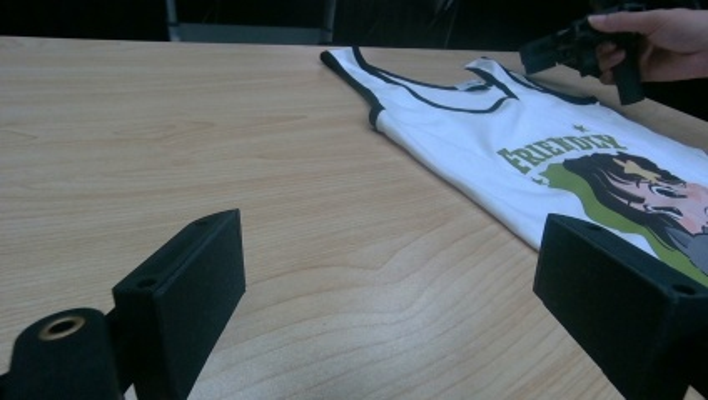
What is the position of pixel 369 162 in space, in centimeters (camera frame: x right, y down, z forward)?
(1.1, -2.7, 25.3)

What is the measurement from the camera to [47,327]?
0.06 metres

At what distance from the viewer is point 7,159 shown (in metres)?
0.19

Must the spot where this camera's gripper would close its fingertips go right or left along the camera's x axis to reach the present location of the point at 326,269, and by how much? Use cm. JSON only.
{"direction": "left", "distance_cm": 2.2}

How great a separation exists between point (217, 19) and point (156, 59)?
5.482 feet

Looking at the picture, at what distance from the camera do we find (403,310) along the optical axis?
0.16m

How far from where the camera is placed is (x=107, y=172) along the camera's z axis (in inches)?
7.71

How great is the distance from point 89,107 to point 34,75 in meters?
0.07

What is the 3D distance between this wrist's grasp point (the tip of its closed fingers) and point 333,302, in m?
0.06

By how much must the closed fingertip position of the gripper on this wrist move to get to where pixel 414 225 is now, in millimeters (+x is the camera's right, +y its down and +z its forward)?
(25, 7, 91)

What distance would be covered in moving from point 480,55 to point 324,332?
0.57 m

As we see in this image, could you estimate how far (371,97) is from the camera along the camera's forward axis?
0.34m

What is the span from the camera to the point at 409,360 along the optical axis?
0.14m

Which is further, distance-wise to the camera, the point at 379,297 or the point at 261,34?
the point at 261,34

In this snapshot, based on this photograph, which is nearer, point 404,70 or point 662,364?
point 662,364

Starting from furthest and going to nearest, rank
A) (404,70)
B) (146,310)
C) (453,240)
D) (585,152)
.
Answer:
(404,70) → (585,152) → (453,240) → (146,310)

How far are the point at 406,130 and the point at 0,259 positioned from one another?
0.788 ft

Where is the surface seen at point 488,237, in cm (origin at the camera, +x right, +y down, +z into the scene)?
(7.7, 2.1, 20.6)

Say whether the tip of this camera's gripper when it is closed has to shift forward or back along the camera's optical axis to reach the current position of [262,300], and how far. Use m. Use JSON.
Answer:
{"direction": "forward", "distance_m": 0.034}

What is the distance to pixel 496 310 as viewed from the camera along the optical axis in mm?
164

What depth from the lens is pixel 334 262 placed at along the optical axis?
17.2cm

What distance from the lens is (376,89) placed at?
35.7 centimetres

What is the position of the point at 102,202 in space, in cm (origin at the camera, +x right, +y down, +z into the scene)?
(-12.4, 0.1, 17.7)

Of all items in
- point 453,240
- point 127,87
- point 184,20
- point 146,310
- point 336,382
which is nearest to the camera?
point 146,310

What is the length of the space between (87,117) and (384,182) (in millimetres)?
201

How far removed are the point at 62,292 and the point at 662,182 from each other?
1.351 ft

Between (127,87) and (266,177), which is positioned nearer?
(266,177)
